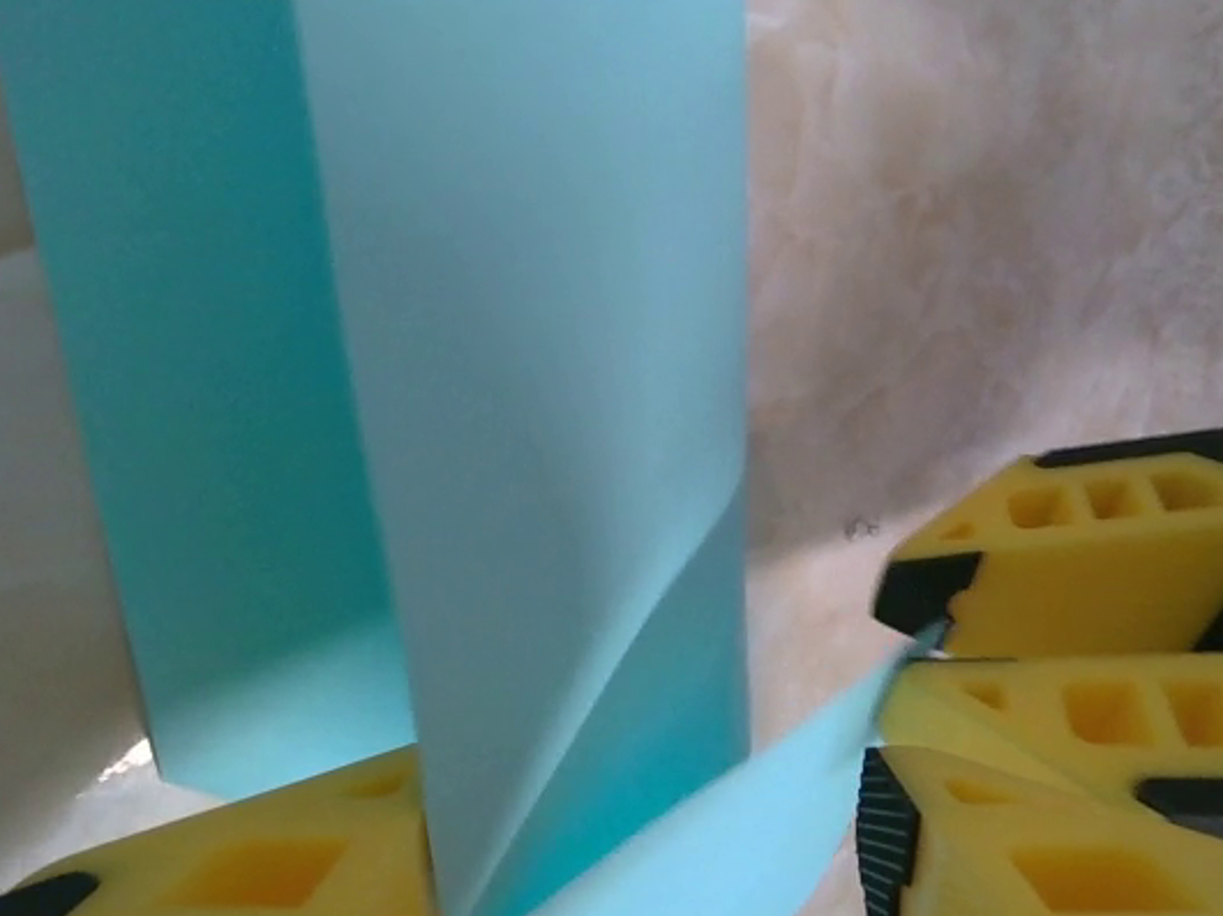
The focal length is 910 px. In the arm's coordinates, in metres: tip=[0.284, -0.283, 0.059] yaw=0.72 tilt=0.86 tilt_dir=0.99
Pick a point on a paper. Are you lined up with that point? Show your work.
Paper: pixel (527, 356)
Where the gripper would land if lowered vertically: (433, 653)
Offset right in the picture ≈ 0.013 m
Offset up in the picture ≈ 0.039 m
Picture right, in the arm's axes = (cos(yaw), sin(yaw)) = (cos(0.72), sin(0.72)) = (0.752, 0.659)
Picture up, in the arm's axes = (-sin(yaw), cos(yaw)) = (-0.659, 0.752)
Move = offset right × picture right + offset up × picture up = 0.013 × (0.752, 0.659) + 0.039 × (-0.659, 0.752) = (-0.016, 0.038) m
Goal = tip + move = (0.284, -0.283) + (-0.016, 0.038) = (0.268, -0.245) m
Distance to move = √((-0.016)² + 0.038²) = 0.041 m
Lined up (within 0.02 m)? 0.041 ≥ 0.02, so no
